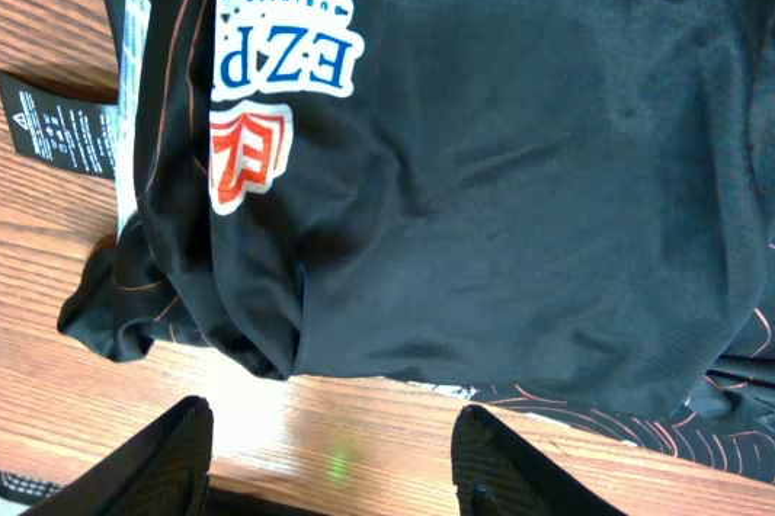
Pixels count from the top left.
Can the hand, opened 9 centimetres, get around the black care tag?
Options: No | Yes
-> Yes
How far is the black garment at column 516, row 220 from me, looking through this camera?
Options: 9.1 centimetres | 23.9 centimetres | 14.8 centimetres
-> 14.8 centimetres
